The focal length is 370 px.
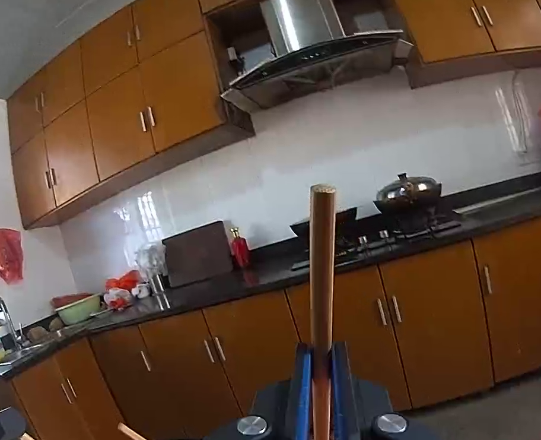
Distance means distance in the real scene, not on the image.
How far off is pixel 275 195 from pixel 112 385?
140.5cm

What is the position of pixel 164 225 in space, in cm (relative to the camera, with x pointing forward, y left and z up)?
(223.4, 66.8, -2.6)

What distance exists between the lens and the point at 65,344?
160.4 cm

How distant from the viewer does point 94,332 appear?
174.1cm

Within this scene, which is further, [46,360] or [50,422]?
[46,360]

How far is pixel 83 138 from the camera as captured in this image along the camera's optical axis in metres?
1.91

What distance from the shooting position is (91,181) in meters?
1.92

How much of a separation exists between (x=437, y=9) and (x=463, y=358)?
5.228ft

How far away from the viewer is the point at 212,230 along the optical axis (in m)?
2.09

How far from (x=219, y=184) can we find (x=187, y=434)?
4.595 ft

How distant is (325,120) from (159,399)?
5.630 ft

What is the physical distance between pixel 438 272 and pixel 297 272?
0.57 metres

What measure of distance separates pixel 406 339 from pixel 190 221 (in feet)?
4.61

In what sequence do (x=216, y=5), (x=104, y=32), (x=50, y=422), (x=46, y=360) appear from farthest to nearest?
(x=104, y=32) → (x=216, y=5) → (x=46, y=360) → (x=50, y=422)

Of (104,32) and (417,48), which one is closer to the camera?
(417,48)

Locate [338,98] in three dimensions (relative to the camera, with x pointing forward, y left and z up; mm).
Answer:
(1911, -354, 669)

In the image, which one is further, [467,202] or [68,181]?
[68,181]

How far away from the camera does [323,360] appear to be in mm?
106

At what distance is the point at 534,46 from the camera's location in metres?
1.28

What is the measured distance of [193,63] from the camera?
5.602ft

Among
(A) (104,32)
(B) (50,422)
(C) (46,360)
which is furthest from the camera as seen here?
(A) (104,32)

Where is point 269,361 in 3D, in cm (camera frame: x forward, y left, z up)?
(148.8, 1.4, -60.2)

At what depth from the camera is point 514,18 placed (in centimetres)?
129.2
